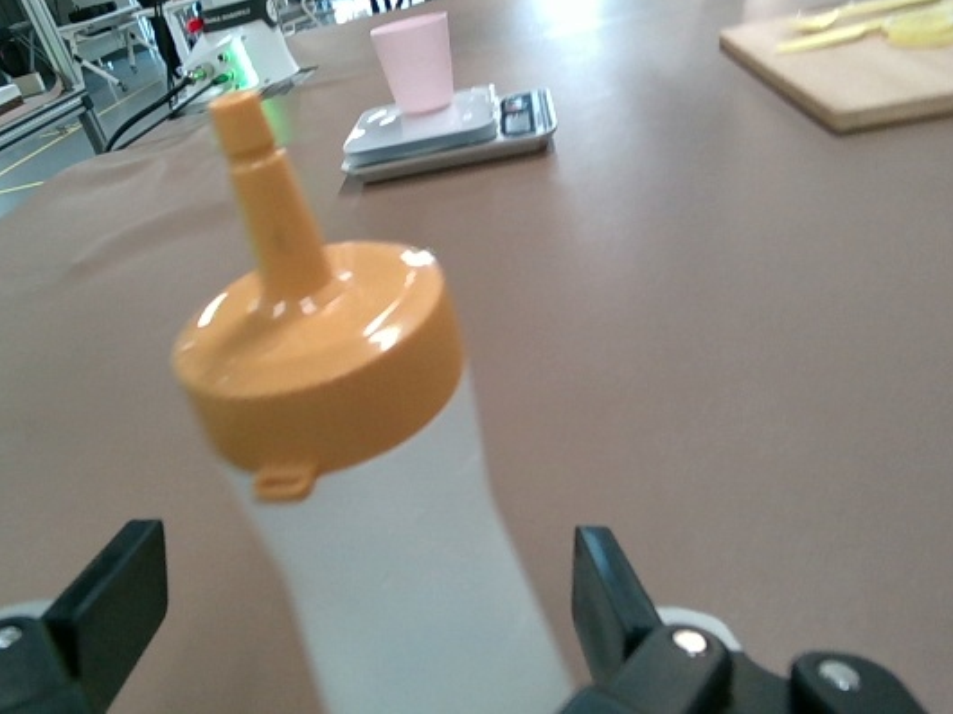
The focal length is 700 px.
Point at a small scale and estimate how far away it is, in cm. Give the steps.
Pixel: (482, 128)
Edge pixels: (344, 150), (552, 110)
Apparent size = √((552 - 344)² + (150 - 110)²) = 212 px
Actual size ≈ 20.2 cm
Distance = focal length · actual size / apparent size = 700 · 20.2 / 212 = 66.7 cm
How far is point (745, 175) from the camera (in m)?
0.492
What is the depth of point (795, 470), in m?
0.261
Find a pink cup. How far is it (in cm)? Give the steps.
Pixel: (410, 47)
Edge pixels: (407, 18), (430, 111)
Apparent size = √((430 - 407)² + (111 - 18)²) = 96 px
Actual size ≈ 8.8 cm
Distance = focal length · actual size / apparent size = 700 · 8.8 / 96 = 64.2 cm
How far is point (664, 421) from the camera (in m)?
0.300
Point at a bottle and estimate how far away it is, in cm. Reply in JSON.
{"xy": [322, 373], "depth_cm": 11.0}
